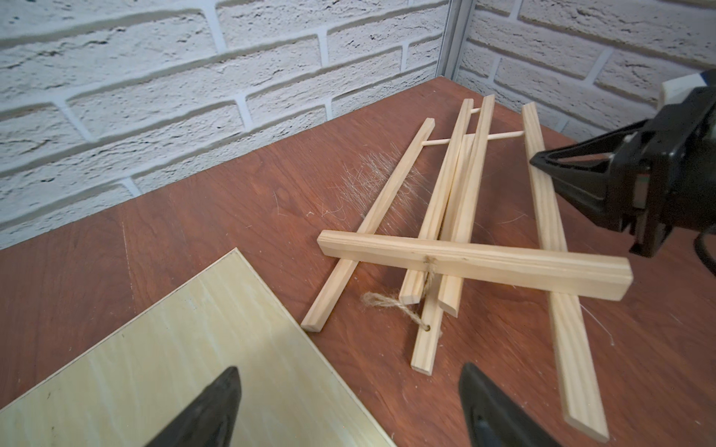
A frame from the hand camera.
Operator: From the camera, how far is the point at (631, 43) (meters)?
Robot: 0.354 m
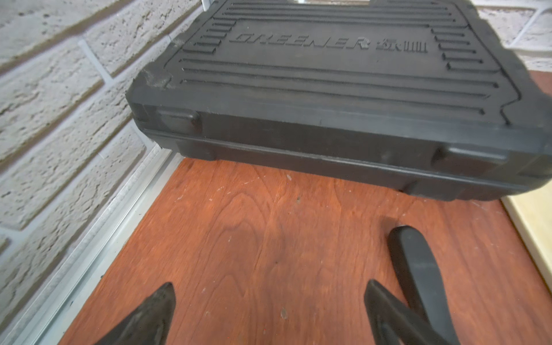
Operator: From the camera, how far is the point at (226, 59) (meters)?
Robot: 0.198 m
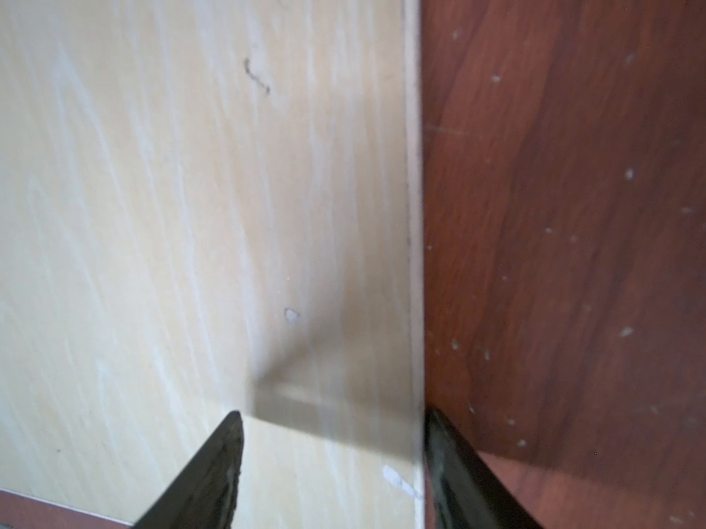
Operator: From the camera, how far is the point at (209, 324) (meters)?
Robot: 0.092 m
